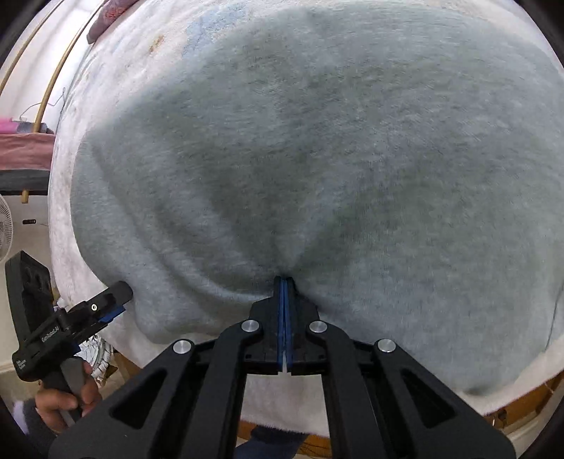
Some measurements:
What distance is the sweatshirt at pixel <335, 159> from the camera at in mm? Leave out the unit. Answer: 97
What distance is the spot at <311, 285> from the camera at in mm? Leave out the unit. Answer: 118
What distance is the spot at <370, 171> from the camera at in mm? Leave out the unit. Answer: 92
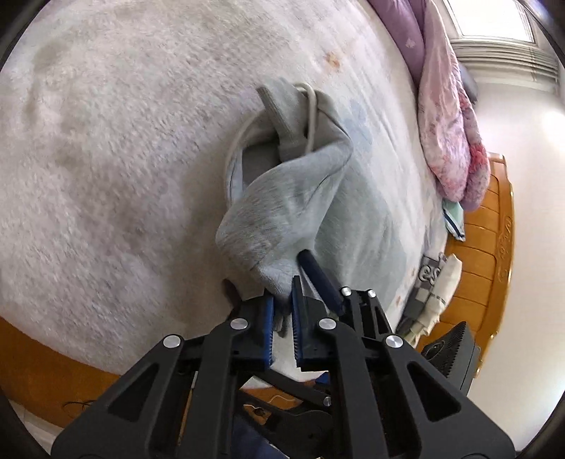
What distance is the spot at <409, 307> from the camera at in mm? Leave out the unit. Answer: 638
What distance is the bed at pixel <105, 159> from the camera at in mm? Leave out the unit. Answer: 117
What distance is the spot at <250, 76> from the camera at in mm? Leave out the unit. Answer: 177
